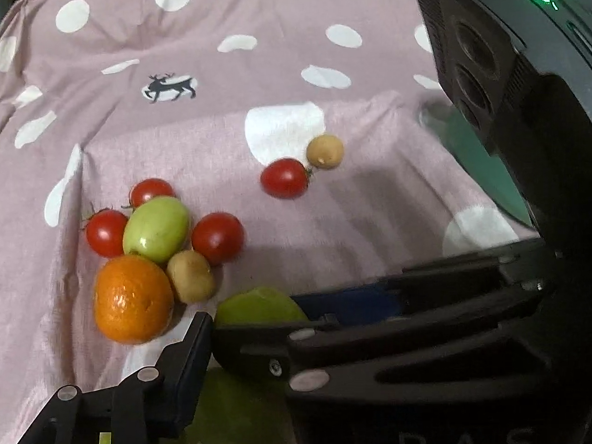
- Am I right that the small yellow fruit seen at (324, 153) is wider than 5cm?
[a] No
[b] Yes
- a
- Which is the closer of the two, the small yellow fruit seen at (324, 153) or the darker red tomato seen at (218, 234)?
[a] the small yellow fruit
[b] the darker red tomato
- b
